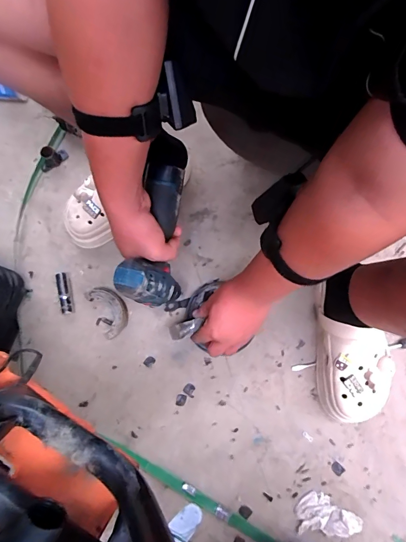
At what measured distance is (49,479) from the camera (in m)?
0.419

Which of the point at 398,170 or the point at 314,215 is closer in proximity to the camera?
the point at 398,170

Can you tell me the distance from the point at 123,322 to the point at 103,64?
1.487ft

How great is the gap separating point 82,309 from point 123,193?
34.8cm

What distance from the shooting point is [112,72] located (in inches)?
11.83

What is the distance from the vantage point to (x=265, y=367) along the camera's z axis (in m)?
0.642

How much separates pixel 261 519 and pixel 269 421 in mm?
155

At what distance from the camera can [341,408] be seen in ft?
1.887

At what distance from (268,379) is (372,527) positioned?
11.23 inches

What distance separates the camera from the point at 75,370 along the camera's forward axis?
0.645 m

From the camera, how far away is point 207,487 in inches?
23.72

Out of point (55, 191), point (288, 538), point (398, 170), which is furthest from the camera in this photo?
point (55, 191)

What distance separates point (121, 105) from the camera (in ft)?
1.056

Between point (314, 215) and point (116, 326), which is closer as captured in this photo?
point (314, 215)

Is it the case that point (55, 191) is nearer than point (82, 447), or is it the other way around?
point (82, 447)

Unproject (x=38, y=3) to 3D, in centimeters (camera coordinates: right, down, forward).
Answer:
(-14.2, -23.0, 30.4)

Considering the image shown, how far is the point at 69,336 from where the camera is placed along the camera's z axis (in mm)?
659

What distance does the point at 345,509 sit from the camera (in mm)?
584

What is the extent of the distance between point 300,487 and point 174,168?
55.7cm

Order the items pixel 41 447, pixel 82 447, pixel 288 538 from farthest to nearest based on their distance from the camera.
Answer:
pixel 288 538, pixel 41 447, pixel 82 447

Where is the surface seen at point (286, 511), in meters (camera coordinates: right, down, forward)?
(0.140, 0.402, 0.591)

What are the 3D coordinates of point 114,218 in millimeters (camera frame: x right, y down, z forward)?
(-105, -62, 419)
